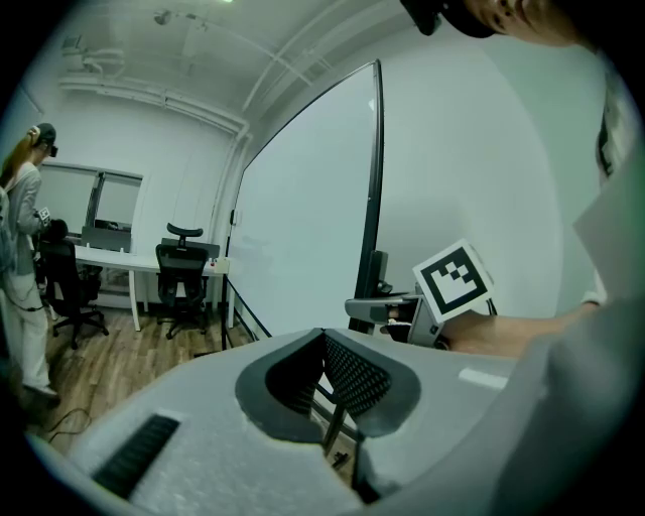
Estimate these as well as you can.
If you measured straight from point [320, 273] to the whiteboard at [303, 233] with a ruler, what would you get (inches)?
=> Just about 4.9 inches.
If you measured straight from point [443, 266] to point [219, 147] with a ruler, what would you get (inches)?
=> Just about 120.2 inches.
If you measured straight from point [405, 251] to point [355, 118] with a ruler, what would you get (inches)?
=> Just about 21.4 inches.
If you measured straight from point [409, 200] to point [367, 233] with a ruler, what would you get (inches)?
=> Just about 21.6 inches.
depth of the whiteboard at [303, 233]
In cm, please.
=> The camera is 39.0 centimetres from the whiteboard at [303, 233].
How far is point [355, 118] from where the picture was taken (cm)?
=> Close to 29.4 centimetres.
